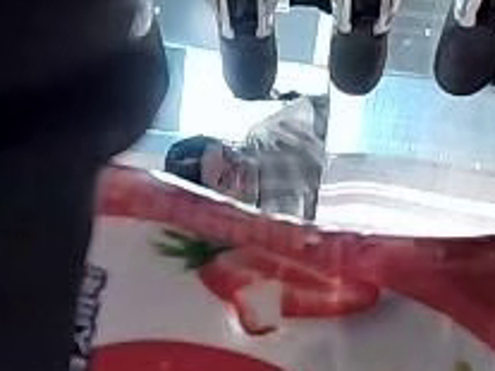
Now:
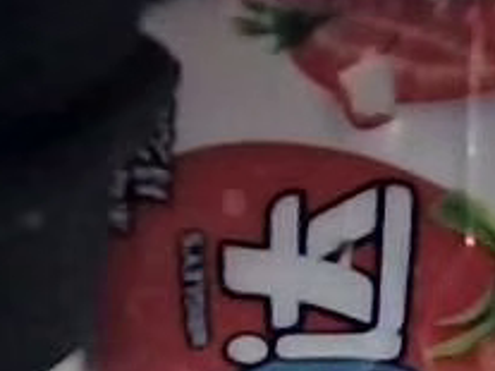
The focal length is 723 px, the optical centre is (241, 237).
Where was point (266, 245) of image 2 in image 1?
moved
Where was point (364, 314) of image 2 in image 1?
moved
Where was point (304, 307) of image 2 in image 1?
moved
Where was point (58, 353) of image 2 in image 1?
on the gripper
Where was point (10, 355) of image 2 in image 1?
on the gripper
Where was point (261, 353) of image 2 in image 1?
moved
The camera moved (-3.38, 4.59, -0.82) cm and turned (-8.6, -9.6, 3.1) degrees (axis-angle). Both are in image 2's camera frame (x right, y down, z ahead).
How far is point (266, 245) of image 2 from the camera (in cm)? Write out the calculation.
Same point in image 1: it moved, so can't triangulate
Depth by eye: about 8.8 cm
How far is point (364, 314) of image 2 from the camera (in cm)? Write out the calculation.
Same point in image 1: it moved, so can't triangulate
Depth by eye: about 9.1 cm
